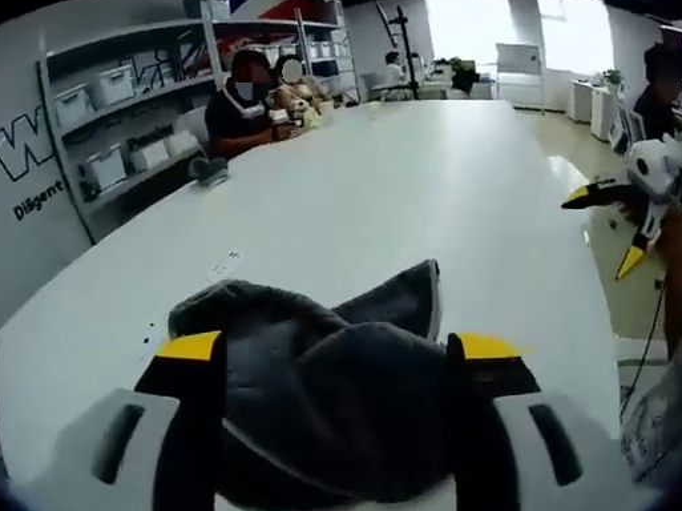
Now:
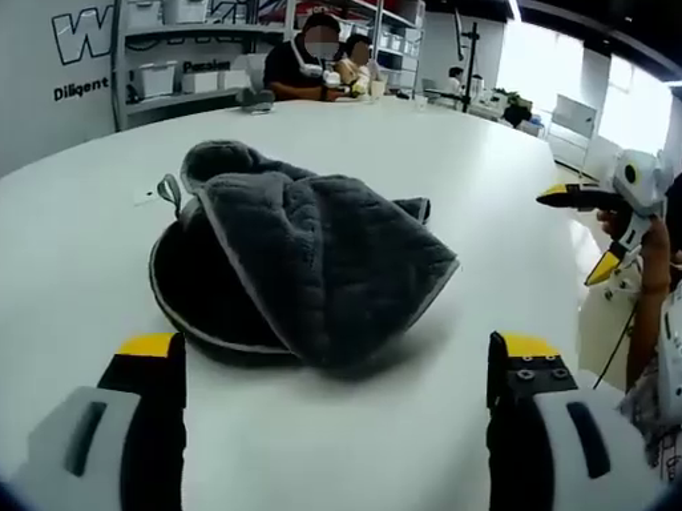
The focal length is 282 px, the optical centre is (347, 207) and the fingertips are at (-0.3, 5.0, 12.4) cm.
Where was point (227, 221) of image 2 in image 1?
[257, 434]
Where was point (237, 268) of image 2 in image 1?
[279, 465]
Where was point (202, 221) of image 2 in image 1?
[238, 438]
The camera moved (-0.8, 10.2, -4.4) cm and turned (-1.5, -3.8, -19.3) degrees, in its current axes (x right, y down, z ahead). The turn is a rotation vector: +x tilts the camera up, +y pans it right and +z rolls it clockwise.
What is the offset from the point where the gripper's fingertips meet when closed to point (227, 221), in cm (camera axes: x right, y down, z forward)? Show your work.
Match in image 1: (257, 434)
Lens distortion: too large to triangulate
Depth ≈ 17.0 cm
Right of the camera ≈ -7.7 cm
Down from the camera ≈ 0.9 cm
From the fingertips = (right, down, depth) - fingertips = (-7.7, 0.9, 17.0) - (-0.3, 5.0, 12.4) = (-7.4, -4.1, 4.6) cm
Would closing now pinch that exact spot? no
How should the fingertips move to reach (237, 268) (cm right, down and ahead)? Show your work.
Match in image 1: (279, 465)
Lens distortion: too large to triangulate
Depth ≈ 16.3 cm
Right of the camera ≈ -6.9 cm
Down from the camera ≈ 3.8 cm
From the fingertips = (right, down, depth) - fingertips = (-6.9, 3.8, 16.3) - (-0.3, 5.0, 12.4) = (-6.6, -1.2, 3.9) cm
Would closing now pinch that exact spot? no
